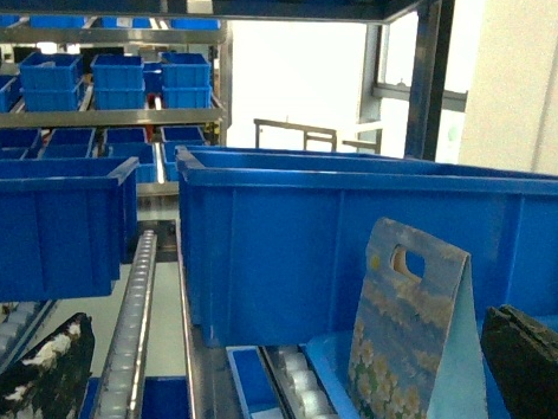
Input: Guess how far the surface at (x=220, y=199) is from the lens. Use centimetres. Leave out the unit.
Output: 42.0
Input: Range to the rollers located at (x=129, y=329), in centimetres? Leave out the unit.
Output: 55.6
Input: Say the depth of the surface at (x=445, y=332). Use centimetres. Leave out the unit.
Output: 28.8
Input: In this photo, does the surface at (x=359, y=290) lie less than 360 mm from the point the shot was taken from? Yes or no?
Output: No
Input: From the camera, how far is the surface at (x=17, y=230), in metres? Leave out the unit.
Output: 0.605
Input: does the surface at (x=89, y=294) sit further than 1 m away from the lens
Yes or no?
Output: No
